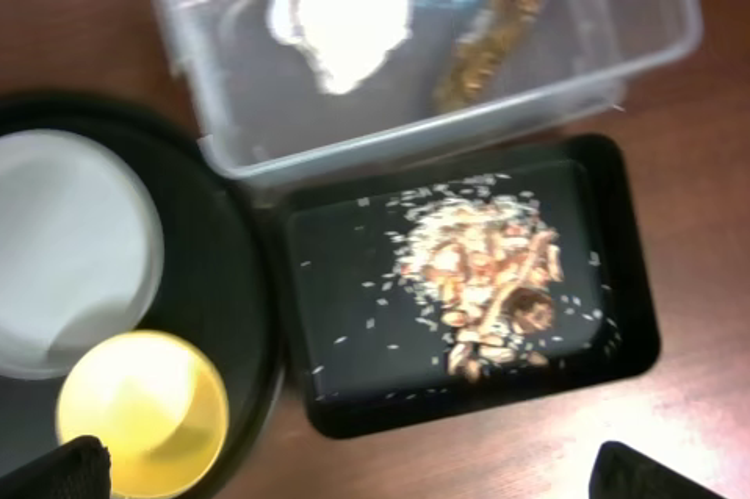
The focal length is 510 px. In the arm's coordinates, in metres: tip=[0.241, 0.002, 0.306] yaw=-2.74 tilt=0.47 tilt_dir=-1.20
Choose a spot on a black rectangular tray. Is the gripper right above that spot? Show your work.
Black rectangular tray: at (370, 346)
Spot straight below the gripper: (340, 339)
Error right in the image ≈ 0.024 m
Error up in the image ≈ -0.006 m
Image right, in the arm's axes = (cos(yaw), sin(yaw)) = (cos(-2.74), sin(-2.74)) = (-0.920, -0.391)
Image up, in the arm's axes = (-sin(yaw), cos(yaw)) = (0.391, -0.920)
Move = error right × image right + error up × image up = 0.024 × (-0.920, -0.391) + (-0.006) × (0.391, -0.920) = (-0.024, -0.004) m
New position = tip + move = (0.241, 0.002) + (-0.024, -0.004) = (0.217, -0.002) m
Length of the move = √((-0.024)² + (-0.004)²) = 0.024 m
Lined up (within 0.02 m)? 0.024 ≥ 0.02, so no
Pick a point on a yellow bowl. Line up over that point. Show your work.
Yellow bowl: at (143, 401)
Spot straight below the gripper: (340, 339)
Error right in the image ≈ -0.155 m
Error up in the image ≈ -0.049 m
Image right, in the arm's axes = (cos(yaw), sin(yaw)) = (cos(-2.74), sin(-2.74)) = (-0.920, -0.391)
Image up, in the arm's axes = (-sin(yaw), cos(yaw)) = (0.391, -0.920)
Move = error right × image right + error up × image up = -0.155 × (-0.920, -0.391) + (-0.049) × (0.391, -0.920) = (0.123, 0.106) m
New position = tip + move = (0.241, 0.002) + (0.123, 0.106) = (0.364, 0.108) m
Length of the move = √(0.123² + 0.106²) = 0.162 m
Lined up before moving (within 0.02 m)? 0.162 ≥ 0.02, so no
